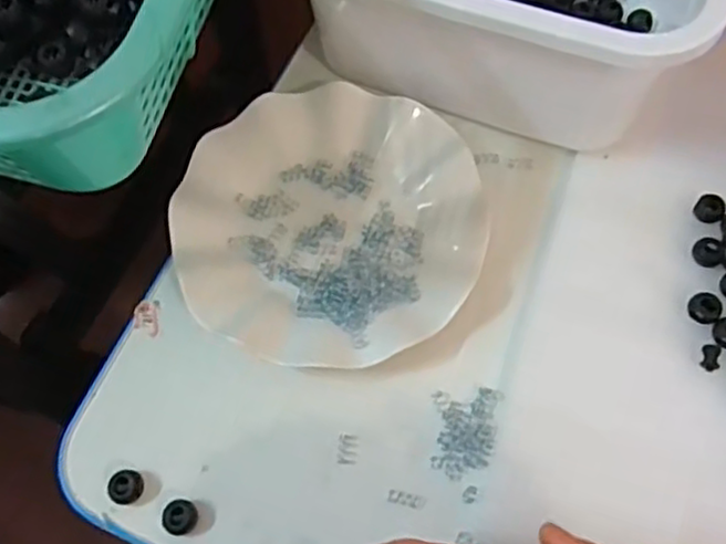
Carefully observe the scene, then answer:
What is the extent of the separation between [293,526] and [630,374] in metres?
0.204

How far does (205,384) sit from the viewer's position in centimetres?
41.3

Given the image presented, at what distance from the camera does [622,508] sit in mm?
386

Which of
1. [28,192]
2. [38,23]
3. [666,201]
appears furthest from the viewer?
[28,192]

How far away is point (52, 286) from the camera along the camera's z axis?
1.922 ft

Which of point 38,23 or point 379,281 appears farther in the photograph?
point 379,281

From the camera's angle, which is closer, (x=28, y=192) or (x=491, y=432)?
(x=491, y=432)

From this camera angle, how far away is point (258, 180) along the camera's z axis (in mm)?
459

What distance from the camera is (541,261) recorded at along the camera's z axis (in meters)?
0.442

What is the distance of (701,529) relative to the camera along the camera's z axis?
0.380 metres

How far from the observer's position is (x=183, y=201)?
44.0 centimetres

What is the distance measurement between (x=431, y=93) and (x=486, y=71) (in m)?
0.055

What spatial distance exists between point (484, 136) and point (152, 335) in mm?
246

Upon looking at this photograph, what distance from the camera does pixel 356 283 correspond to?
42.9cm

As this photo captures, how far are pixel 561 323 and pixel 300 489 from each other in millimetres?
177

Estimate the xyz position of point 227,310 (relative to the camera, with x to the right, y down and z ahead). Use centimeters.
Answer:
(-7.8, 2.2, 41.7)

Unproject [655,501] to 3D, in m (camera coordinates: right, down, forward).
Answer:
(0.155, 0.122, 0.386)

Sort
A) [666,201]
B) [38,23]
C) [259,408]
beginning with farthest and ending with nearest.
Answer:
[666,201]
[259,408]
[38,23]

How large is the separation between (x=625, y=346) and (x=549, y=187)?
11.2 centimetres

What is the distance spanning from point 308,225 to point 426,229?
7.3 centimetres

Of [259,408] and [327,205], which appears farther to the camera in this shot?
[327,205]

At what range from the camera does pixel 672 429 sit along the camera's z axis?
1.300ft

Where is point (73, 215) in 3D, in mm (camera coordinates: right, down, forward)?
(-232, -46, 585)
